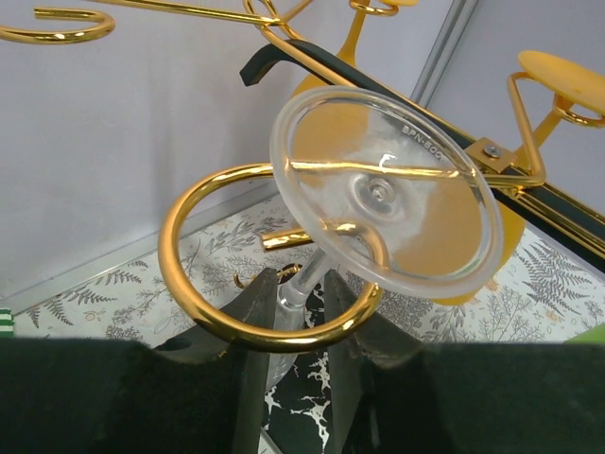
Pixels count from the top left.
Ignoring sideways offset, the free curled hook @ (17, 35) is ahead of the fingertips along the gripper's axis by 5.7 cm.
In the photo, the free curled hook @ (17, 35) is found to the left of the gripper.
